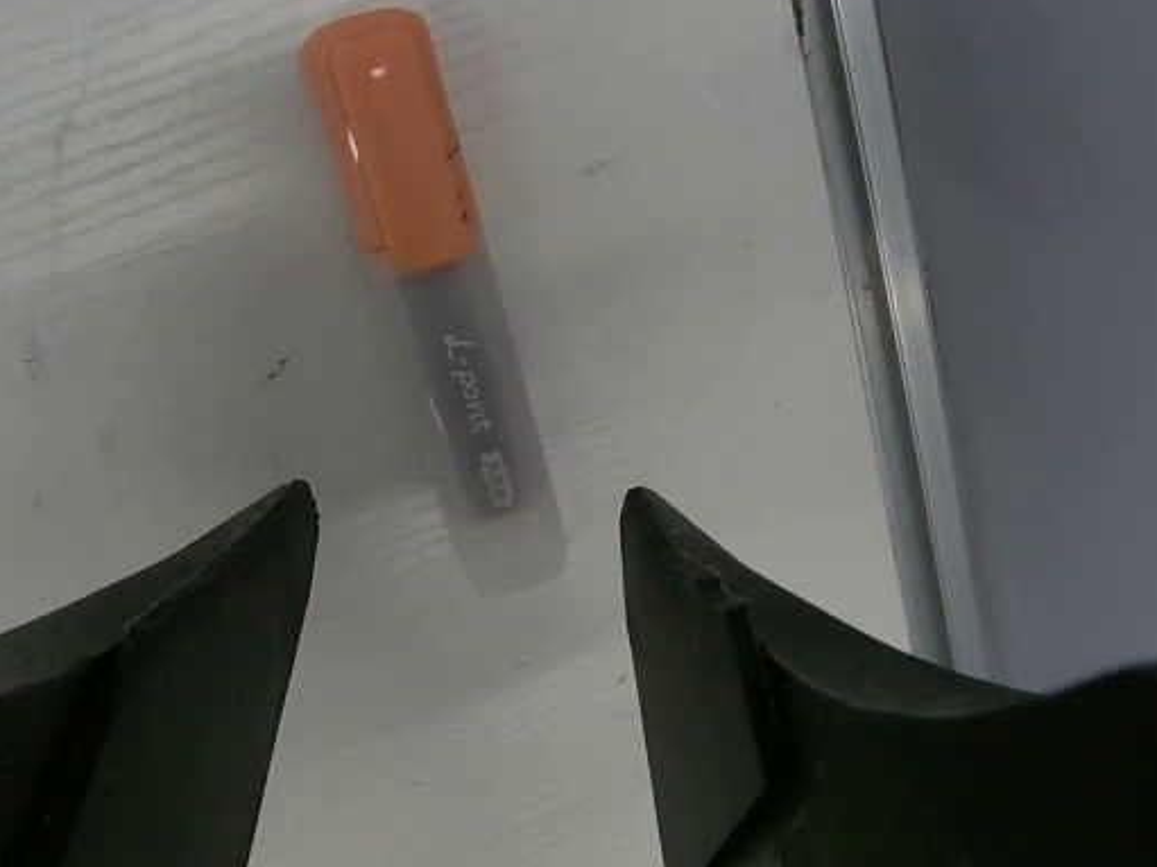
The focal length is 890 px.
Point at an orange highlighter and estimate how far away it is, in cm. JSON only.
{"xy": [374, 75], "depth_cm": 15.4}
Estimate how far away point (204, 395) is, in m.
0.179
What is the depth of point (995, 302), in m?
0.208
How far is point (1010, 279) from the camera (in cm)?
20.3
